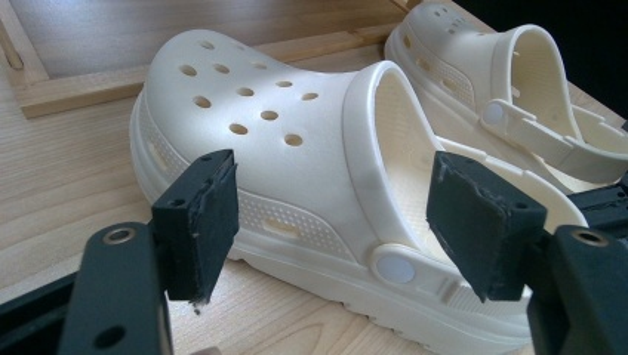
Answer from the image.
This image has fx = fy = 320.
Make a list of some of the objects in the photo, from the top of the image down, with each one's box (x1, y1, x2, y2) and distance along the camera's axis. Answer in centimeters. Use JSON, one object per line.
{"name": "wooden frame", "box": [0, 0, 397, 118], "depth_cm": 19.6}
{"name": "white clog shoe", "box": [385, 3, 628, 192], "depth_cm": 24.3}
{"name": "white clog shoe", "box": [130, 30, 585, 354], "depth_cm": 13.8}

